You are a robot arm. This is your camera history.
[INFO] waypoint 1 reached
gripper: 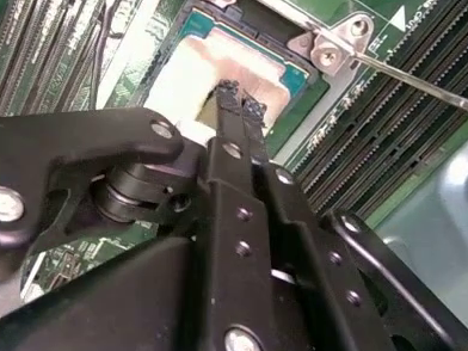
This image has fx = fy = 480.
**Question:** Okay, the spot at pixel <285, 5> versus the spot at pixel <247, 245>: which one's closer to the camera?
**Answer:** The spot at pixel <247, 245>

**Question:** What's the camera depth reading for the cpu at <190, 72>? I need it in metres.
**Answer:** 0.156 metres

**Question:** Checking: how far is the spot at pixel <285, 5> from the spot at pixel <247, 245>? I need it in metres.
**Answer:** 0.090 metres

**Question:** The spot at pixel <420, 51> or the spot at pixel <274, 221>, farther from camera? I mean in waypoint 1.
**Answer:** The spot at pixel <420, 51>

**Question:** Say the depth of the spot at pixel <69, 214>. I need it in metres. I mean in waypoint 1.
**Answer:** 0.099 metres

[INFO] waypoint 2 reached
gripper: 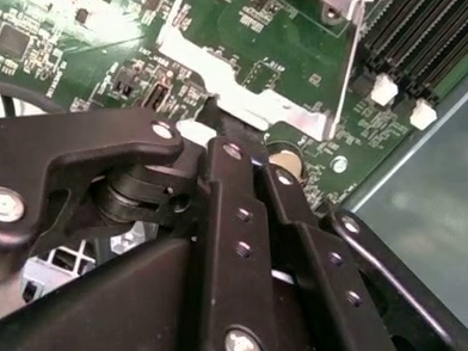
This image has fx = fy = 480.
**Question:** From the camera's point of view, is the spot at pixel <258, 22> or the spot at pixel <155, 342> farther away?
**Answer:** The spot at pixel <258, 22>

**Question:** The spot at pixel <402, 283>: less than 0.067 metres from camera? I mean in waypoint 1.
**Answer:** No

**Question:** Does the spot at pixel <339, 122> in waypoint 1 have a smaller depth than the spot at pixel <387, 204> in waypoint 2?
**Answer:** Yes

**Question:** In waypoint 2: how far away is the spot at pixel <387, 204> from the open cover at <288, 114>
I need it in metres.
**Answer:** 0.059 metres

